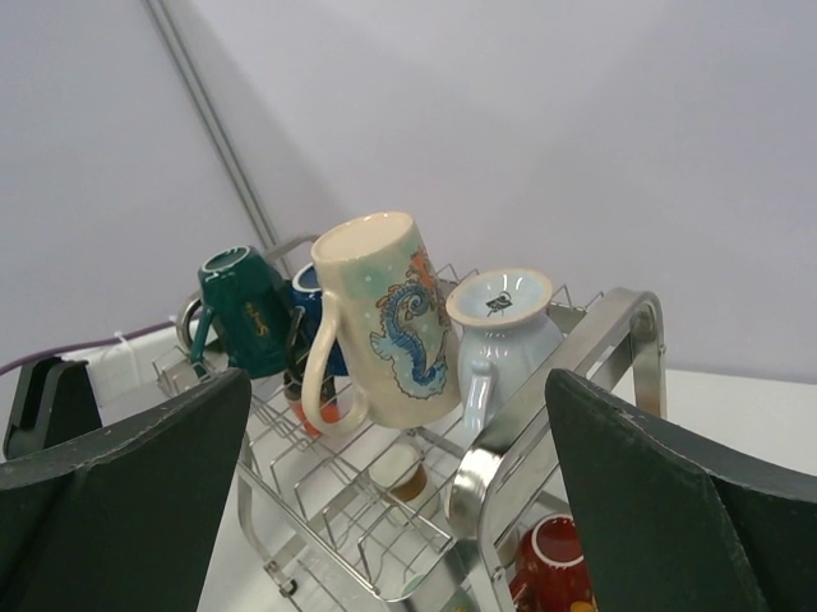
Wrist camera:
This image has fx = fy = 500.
How far does the dish rack at <333, 551> sit from the gripper fingertips, in centimetres? Leave out the unit.

17

How far does the teal mug at <243, 298> sit from the gripper fingertips, in centimetres? Leave out the unit.

33

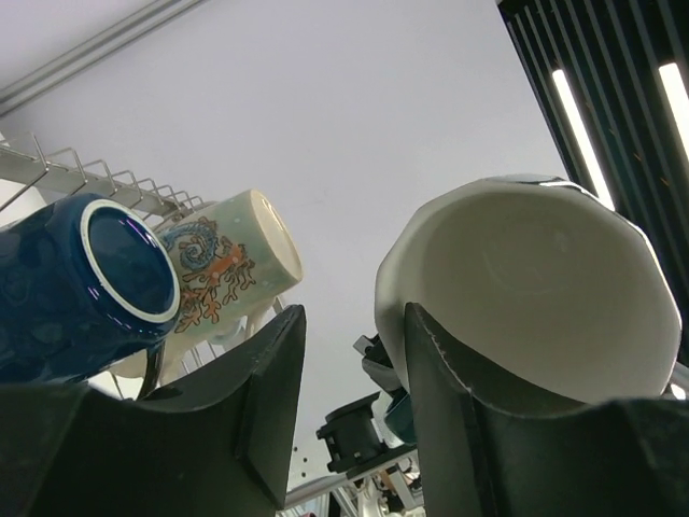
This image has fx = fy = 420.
How far does the navy mug at <89, 285> sit from the gripper fingertips, in centimetres? Leave out the unit.

11

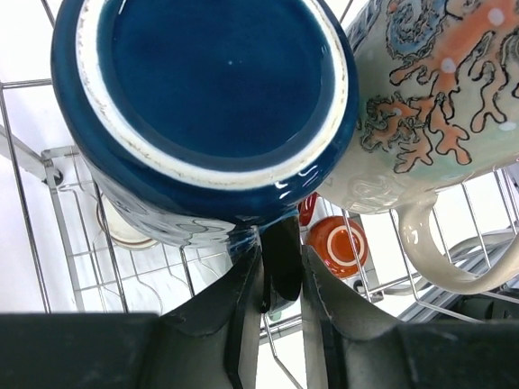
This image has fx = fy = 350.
How far does the navy mug at <208, 104> sit from the gripper fingertips, in centimetres? Leave out the unit.

8

